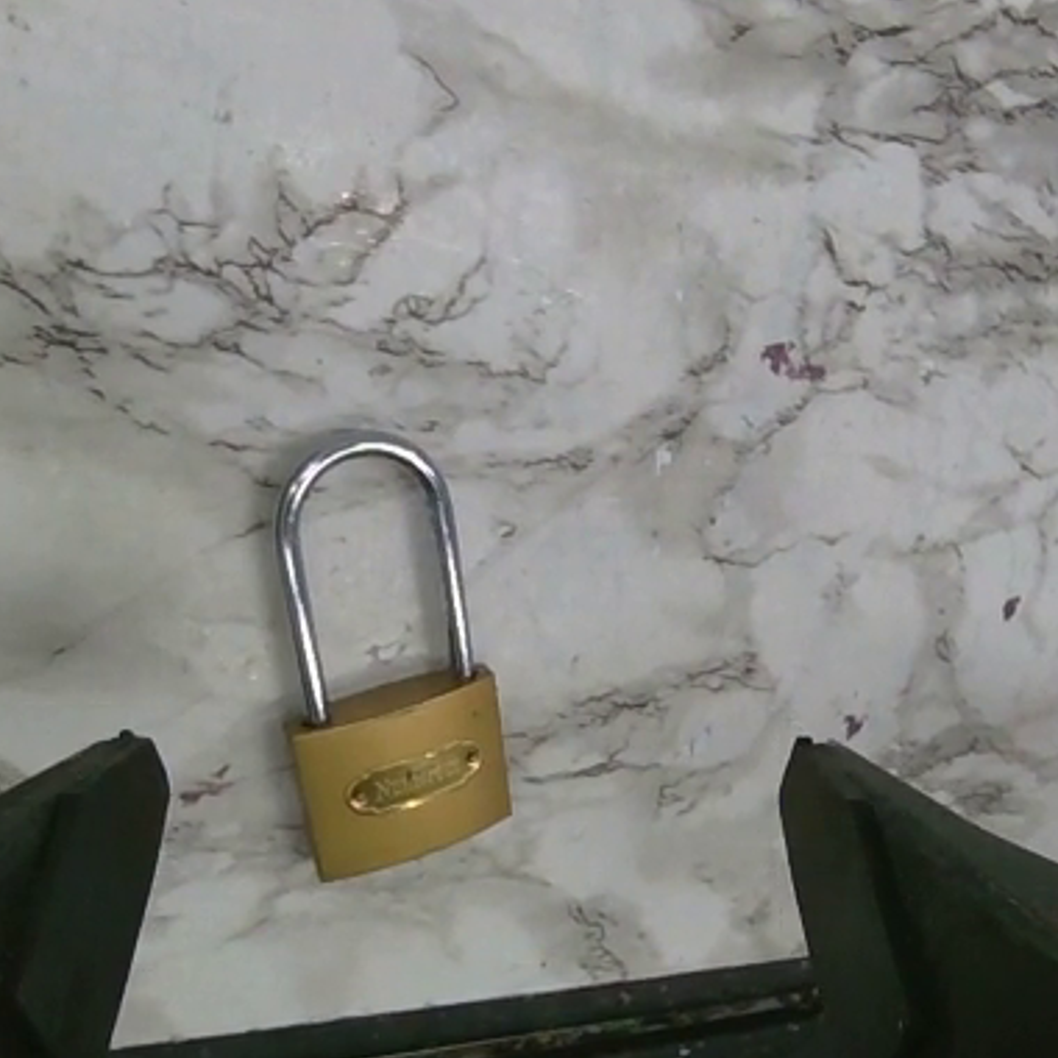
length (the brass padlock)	11.1 cm
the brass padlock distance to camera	28.3 cm
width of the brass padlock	4.7 cm
